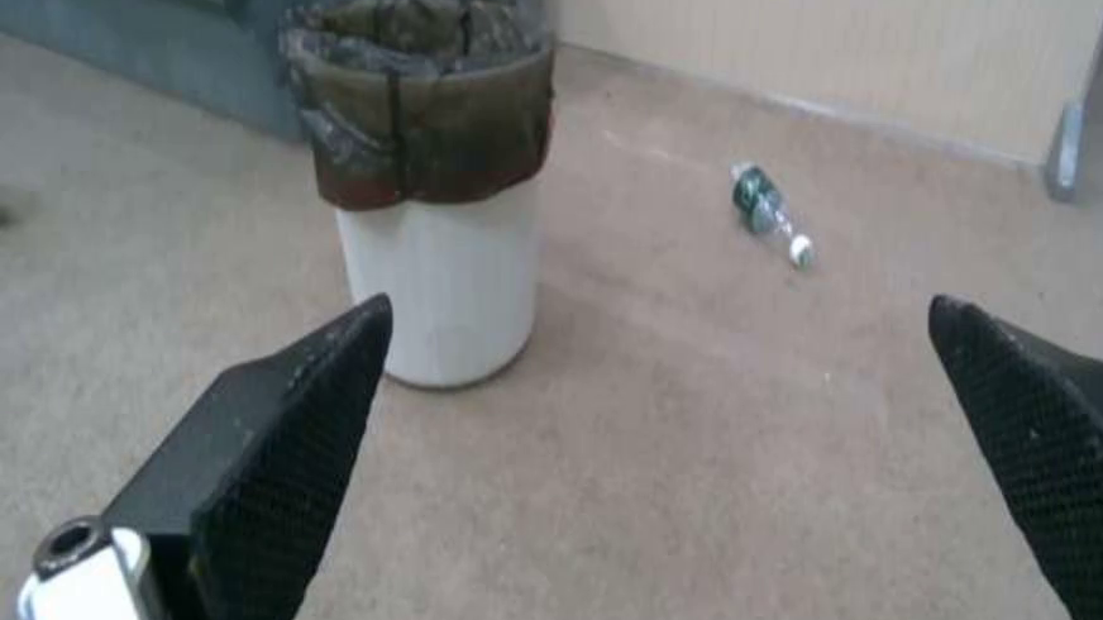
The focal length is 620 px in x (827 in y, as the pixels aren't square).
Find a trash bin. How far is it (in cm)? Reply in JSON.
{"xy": [419, 82], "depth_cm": 49.0}
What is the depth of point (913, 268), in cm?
91.8
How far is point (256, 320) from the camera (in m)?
0.698
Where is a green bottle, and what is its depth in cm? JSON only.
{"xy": [757, 196], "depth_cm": 95.2}
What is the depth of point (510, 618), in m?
0.457
